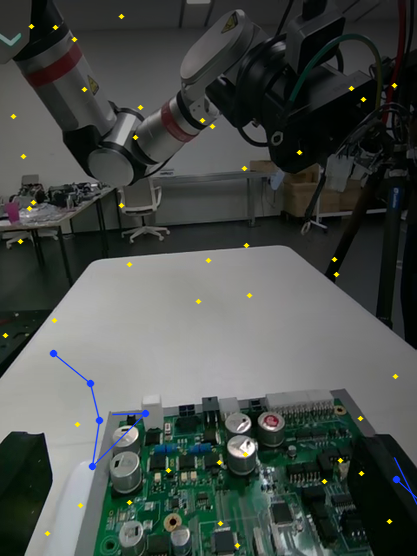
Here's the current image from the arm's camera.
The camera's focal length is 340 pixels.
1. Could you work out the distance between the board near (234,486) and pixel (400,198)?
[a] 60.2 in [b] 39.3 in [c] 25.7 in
b
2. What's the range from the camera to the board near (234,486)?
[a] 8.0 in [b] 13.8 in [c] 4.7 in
a
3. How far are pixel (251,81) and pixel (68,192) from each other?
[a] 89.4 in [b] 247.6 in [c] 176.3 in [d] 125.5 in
d
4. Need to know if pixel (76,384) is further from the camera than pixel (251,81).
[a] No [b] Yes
b
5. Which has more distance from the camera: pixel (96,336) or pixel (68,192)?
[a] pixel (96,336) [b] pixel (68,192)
b
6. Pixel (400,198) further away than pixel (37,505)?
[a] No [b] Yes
b
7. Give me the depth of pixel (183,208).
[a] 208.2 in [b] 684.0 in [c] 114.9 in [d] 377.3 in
a
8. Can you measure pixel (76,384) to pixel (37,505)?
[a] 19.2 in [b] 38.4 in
a
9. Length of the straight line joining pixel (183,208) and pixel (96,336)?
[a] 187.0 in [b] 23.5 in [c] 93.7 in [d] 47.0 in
a
